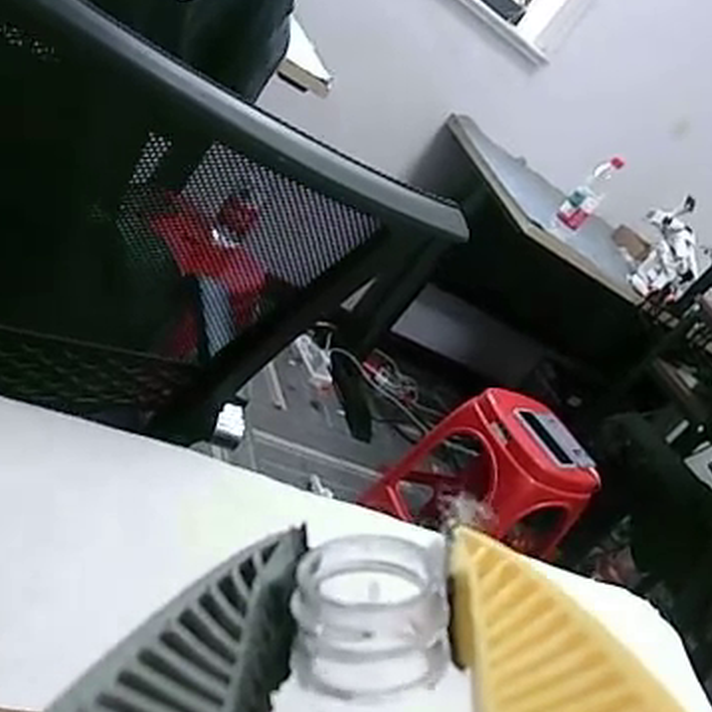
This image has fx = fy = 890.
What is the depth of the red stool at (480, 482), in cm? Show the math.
True size: about 36.2 cm
Opposite edges: (429, 431), (552, 554)
Size in the image = sqrt((552 - 429)^2 + (554 - 431)^2) = 174 px
Distance from the camera = focal length * true size / size in the image = 890 * 36.2 / 174 = 185.2 cm
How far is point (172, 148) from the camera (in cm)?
59.4
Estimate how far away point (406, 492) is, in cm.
194.1
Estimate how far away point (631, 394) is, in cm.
214.2
